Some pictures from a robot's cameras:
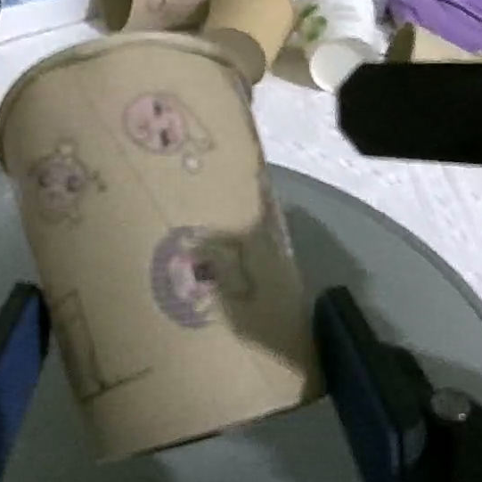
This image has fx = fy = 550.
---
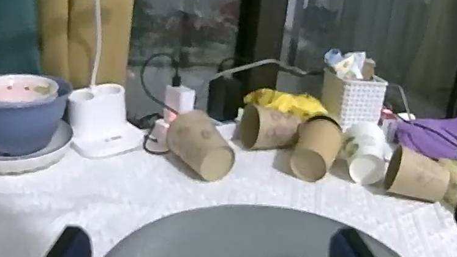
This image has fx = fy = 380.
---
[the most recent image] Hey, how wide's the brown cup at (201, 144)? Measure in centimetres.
I'd say 6.5 cm.

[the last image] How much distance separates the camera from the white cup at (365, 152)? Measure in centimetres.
It's roughly 49.7 cm from the lens.

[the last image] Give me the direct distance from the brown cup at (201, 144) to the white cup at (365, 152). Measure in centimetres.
They're about 23.2 cm apart.

